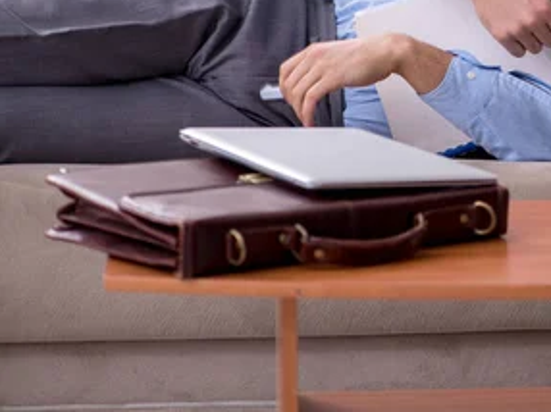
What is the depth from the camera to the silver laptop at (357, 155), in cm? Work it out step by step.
Edge pixels: (179, 133), (495, 182)
Physical size across the line of sight ≈ 35.8 cm
Size in pixels = √((495 - 179)² + (182 - 133)²) = 320 px
Focal length ≈ 2670 px
Distance = focal length · physical size / size in pixels = 2670 · 35.8 / 320 = 298.7 cm
